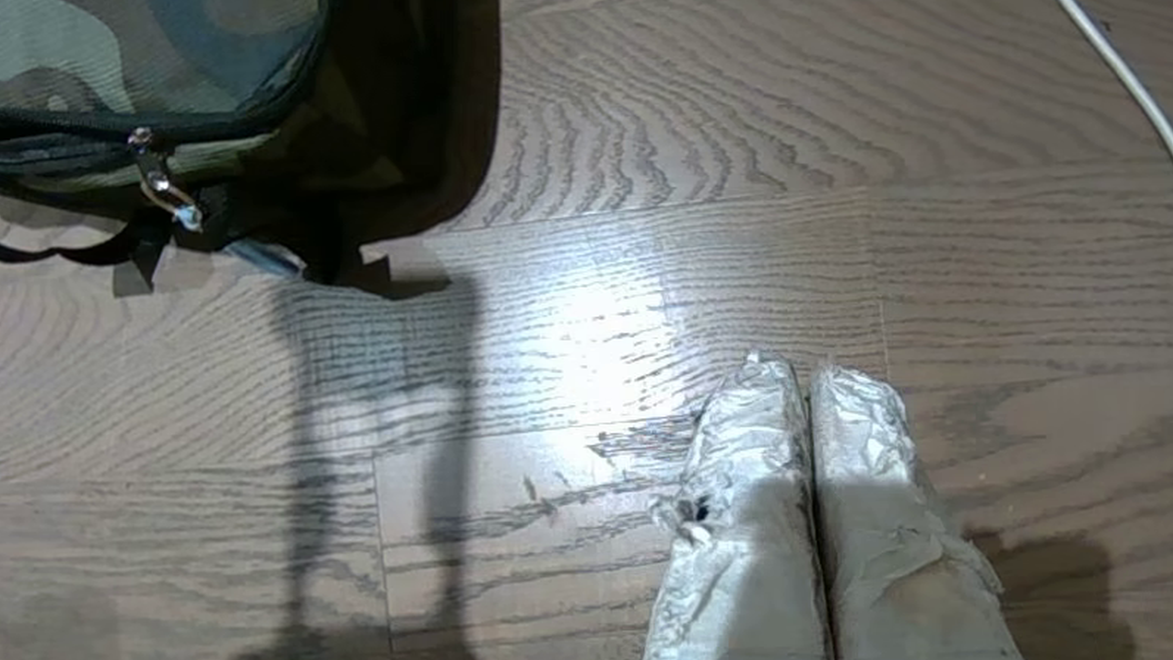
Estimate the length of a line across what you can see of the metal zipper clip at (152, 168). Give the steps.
Real size ≈ 5.8 cm
Edges: (131, 135), (191, 231)
Size in the image = √((191 − 131)² + (231 − 135)²) = 113 px
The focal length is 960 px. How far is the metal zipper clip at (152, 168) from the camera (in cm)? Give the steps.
Depth = focal length × real size ÷ size in the image = 960 × 5.8 ÷ 113 = 49.3 cm
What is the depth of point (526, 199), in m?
0.597
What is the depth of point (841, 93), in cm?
58.4
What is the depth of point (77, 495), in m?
0.614
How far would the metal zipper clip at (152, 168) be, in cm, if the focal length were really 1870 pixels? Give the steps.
Depth = focal length × real size ÷ size in the image = 1870 × 5.8 ÷ 113 = 96.0 cm
